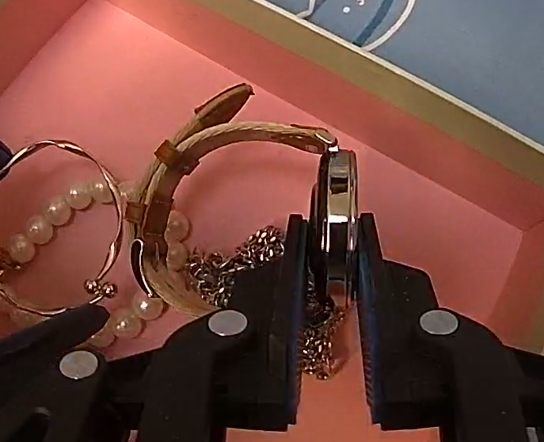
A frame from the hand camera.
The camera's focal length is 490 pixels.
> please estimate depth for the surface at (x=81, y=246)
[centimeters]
15.6
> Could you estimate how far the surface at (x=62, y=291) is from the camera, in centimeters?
15.2
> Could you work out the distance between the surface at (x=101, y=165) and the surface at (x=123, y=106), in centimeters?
2.4
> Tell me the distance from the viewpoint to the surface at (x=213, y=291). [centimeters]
14.7
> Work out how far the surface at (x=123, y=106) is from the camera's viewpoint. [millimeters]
169
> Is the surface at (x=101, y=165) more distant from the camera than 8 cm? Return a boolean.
true
